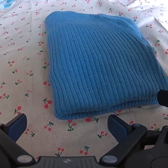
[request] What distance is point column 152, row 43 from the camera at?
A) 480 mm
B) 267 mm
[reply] B
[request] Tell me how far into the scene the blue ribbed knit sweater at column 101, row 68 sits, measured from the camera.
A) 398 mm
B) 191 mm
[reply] B
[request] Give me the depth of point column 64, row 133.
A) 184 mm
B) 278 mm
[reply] A
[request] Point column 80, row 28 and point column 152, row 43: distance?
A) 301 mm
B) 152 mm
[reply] B
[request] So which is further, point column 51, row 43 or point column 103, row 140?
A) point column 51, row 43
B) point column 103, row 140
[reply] A
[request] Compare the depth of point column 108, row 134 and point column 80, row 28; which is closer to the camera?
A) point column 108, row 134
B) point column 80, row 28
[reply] A
